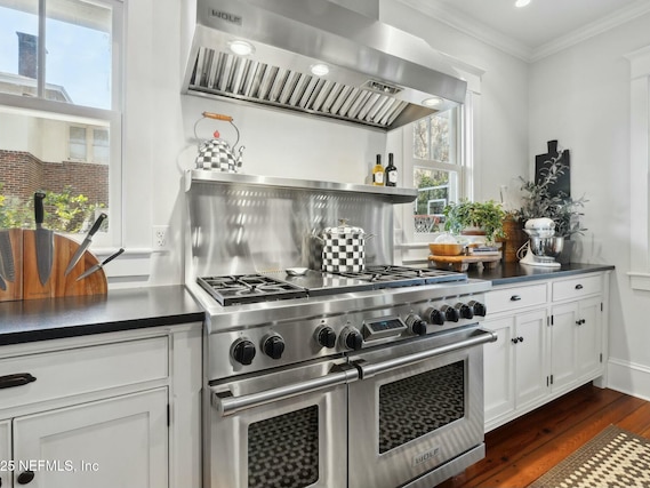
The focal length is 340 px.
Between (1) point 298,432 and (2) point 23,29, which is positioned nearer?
(1) point 298,432

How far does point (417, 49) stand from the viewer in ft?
5.35

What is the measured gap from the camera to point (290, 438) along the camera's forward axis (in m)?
1.20

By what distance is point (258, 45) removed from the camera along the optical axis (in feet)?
4.45

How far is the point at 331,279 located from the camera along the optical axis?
1616mm

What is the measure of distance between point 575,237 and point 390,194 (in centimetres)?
196

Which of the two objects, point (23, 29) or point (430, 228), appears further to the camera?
point (430, 228)

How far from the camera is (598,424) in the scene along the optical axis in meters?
2.12

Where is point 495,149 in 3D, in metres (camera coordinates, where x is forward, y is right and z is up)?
(2.99, 1.51, 0.84)

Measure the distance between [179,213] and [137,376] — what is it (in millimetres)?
910

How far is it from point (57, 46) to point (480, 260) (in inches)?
101

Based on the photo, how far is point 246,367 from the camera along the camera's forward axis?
1.13 m

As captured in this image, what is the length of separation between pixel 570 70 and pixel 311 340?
133 inches

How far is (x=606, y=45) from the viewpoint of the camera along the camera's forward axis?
8.94ft

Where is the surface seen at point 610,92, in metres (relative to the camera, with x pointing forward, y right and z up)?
(2.70, 2.32, 1.23)

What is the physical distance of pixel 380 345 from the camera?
1.40m

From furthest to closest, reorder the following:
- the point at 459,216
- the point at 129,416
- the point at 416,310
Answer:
the point at 459,216, the point at 416,310, the point at 129,416

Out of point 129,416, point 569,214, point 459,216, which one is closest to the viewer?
point 129,416

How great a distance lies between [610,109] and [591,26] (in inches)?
28.0

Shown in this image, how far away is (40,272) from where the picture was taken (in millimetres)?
1343

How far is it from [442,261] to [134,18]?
2.17 m

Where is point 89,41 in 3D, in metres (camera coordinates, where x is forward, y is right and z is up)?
(1.68, -1.11, 0.96)

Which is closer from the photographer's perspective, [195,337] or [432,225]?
[195,337]
